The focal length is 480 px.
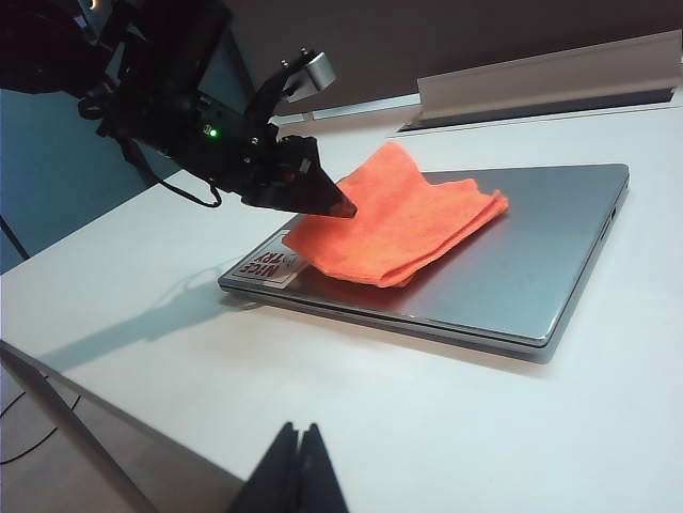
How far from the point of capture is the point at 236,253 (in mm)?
568

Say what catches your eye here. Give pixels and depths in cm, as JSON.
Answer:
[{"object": "white-and-red sticker", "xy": [272, 262], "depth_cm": 48.0}]

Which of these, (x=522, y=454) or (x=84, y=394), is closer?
(x=522, y=454)

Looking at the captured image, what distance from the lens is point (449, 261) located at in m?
0.39

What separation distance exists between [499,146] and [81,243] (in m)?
0.67

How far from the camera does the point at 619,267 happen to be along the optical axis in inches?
13.57

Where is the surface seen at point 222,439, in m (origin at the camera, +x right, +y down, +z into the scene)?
(-0.083, 0.122, 0.322)

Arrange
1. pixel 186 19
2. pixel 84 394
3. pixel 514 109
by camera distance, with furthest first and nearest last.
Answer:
1. pixel 514 109
2. pixel 84 394
3. pixel 186 19

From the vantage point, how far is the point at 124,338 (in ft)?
1.58

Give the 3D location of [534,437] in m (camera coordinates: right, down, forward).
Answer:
(0.097, 0.095, 0.253)

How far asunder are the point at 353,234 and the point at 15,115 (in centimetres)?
168.5

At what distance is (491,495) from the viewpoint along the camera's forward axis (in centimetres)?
23.5

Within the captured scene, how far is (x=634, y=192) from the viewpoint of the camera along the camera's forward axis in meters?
0.42

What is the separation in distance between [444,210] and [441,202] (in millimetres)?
17

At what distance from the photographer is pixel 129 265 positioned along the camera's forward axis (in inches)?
25.44

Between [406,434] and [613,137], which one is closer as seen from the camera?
[406,434]

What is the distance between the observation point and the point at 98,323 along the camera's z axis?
0.53 m

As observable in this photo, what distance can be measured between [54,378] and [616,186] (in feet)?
1.80
